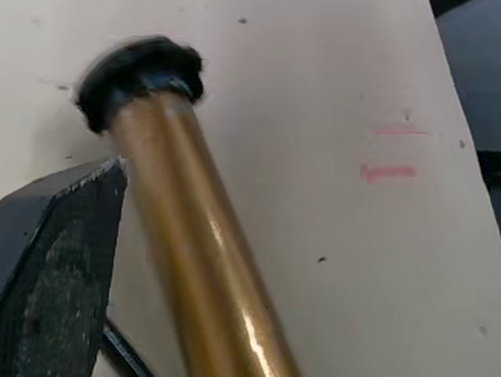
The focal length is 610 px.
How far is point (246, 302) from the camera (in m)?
0.164
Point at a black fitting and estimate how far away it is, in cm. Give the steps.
Location: (148, 66)
Edge pixels: (76, 100), (200, 59)
Size in the image = sqrt((200 - 76)**2 + (100 - 59)**2) = 131 px
True size ~ 4.4 cm
Depth = focal length * true size / size in the image = 610 * 4.4 / 131 = 20.5 cm
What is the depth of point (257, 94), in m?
0.243
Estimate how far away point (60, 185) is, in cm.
8.2
